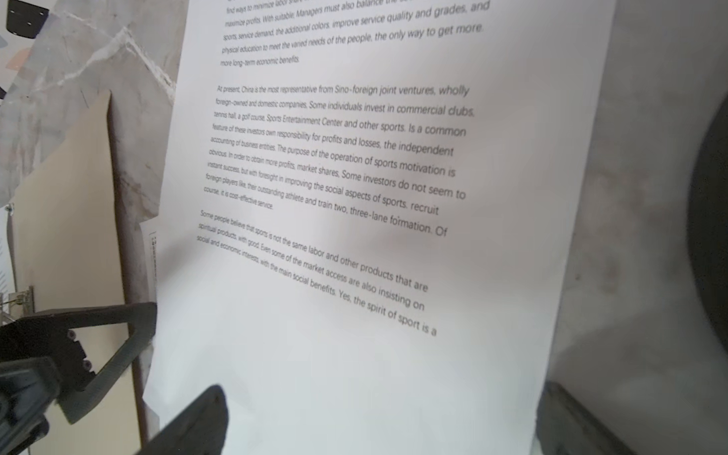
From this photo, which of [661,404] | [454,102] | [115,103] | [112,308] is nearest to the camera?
[661,404]

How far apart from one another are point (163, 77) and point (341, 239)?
17.1cm

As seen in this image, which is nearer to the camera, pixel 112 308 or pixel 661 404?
pixel 661 404

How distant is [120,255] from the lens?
0.254m

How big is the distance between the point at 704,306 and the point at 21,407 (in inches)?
8.38

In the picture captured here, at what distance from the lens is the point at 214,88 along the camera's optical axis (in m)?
0.184

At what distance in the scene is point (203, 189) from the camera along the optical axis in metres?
0.191

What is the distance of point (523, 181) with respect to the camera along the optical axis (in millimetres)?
96

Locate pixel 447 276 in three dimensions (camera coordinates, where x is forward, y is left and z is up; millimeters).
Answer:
(111, -28, -15)

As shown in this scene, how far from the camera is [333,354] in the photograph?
0.458 ft

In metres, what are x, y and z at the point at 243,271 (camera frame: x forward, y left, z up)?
(0.172, 0.059, -0.020)

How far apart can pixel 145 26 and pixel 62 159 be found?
0.165 m

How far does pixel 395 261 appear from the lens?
0.122 meters

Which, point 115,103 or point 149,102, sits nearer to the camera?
point 149,102

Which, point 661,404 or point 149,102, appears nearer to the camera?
point 661,404

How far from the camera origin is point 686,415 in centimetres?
7.7

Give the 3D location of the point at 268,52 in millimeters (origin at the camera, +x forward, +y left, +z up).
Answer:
(159, 45, 78)

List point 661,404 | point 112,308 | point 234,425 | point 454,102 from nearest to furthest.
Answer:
point 661,404 < point 454,102 < point 234,425 < point 112,308

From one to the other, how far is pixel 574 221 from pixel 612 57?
4.1 cm

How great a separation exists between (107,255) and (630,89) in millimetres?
318

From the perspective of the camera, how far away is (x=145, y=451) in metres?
0.075

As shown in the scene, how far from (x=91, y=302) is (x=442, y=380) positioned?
0.292 meters

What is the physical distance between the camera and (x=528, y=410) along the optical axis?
9.8cm
